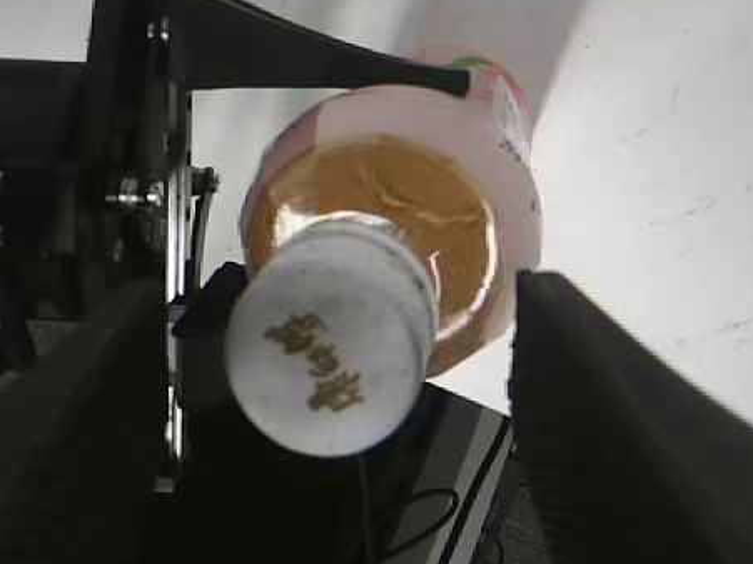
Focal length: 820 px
Work out whether, in its camera frame, the gripper shifts up or down to point straight at the bottle at column 480, row 152. -> To aim directly at the bottle at column 480, row 152, the end effector must shift, in its own camera frame, up.
Forward gap along the approach axis between gripper tips and the bottle at column 480, row 152? -> The axial distance from the jaws to the bottle at column 480, row 152 is 43 mm.
So is the bottle at column 480, row 152 left of the fingers, or right of them? -> Horizontally, the bottle at column 480, row 152 is offset from the gripper to the right.
